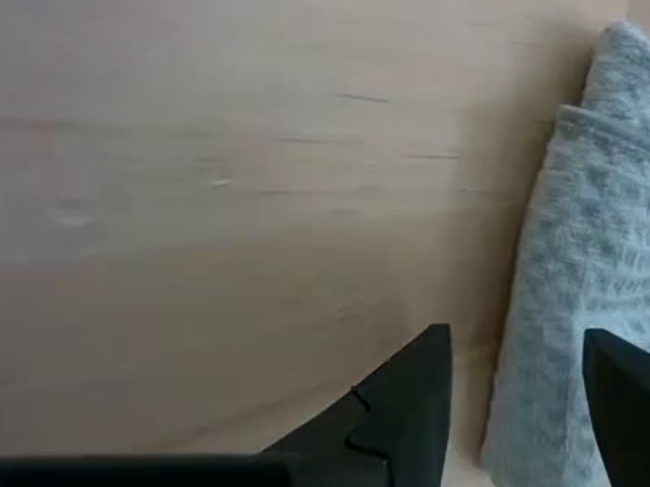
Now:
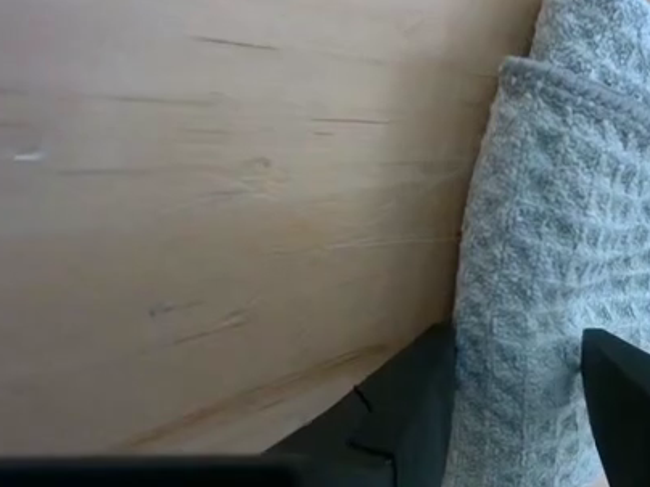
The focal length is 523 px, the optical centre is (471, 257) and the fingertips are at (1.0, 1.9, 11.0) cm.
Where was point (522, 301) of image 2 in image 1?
[569, 309]
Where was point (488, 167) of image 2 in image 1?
[544, 196]
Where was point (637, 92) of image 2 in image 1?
out of view
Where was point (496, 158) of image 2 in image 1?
[552, 188]
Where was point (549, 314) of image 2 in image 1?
[591, 322]
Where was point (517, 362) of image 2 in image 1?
[563, 362]
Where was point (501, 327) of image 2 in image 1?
[549, 331]
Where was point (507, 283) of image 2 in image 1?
[557, 293]
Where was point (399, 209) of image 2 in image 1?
[468, 229]
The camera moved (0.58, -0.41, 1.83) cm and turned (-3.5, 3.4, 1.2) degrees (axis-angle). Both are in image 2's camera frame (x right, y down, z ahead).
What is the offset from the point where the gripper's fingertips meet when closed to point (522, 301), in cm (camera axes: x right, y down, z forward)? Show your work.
Match in image 1: (569, 309)
Lens distortion: small
With the camera's turn undone = (569, 309) rotated by (3.5, -3.4, -1.2) degrees = (538, 275)
Parallax in y = 275 - 301 = -26 px
Pixels from centre = 275 - 257 = 18 px
Depth = (focal length * move down - pixels from centre * move ahead) / parallax = (523 * (-0.41) - 18 * 1.83) / (-26) = (-214.43 - 32.94) / (-26) = -247.37 / (-26) = 9.5 cm
Right of the camera = (x - centre x) * depth / focal length = (522 - 471) * 9.5 / 523 = 0.9 cm
Down from the camera = (y - centre y) * depth / focal length = (301 - 257) * 9.5 / 523 = 0.8 cm
From the fingertips = (right, down, depth) - fingertips = (0.9, 0.8, 9.5) - (1.0, 1.9, 11.0) = (-0.1, -1.1, -1.5) cm
Between the fingers? maybe
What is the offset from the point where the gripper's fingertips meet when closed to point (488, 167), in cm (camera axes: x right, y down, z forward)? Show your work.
Match in image 1: (544, 196)
Lens distortion: small
With the camera's turn undone = (544, 196) rotated by (3.5, -3.4, -1.2) degrees = (511, 163)
Parallax in x = 511 - 488 = 23 px
Pixels from centre = 511 - 471 = 40 px
Depth = (focal length * move right - pixels from centre * move ahead) / parallax = (523 * 0.58 - 40 * 1.83) / 23 = (303.34 - 73.2) / 23 = 230.14 / 23 = 10.0 cm
Right of the camera = (x - centre x) * depth / focal length = (488 - 471) * 10.0 / 523 = 0.3 cm
Down from the camera = (y - centre y) * depth / focal length = (167 - 257) * 10.0 / 523 = -1.7 cm
From the fingertips = (right, down, depth) - fingertips = (0.3, -1.7, 10.0) - (1.0, 1.9, 11.0) = (-0.7, -3.6, -1.0) cm
Between the fingers? no
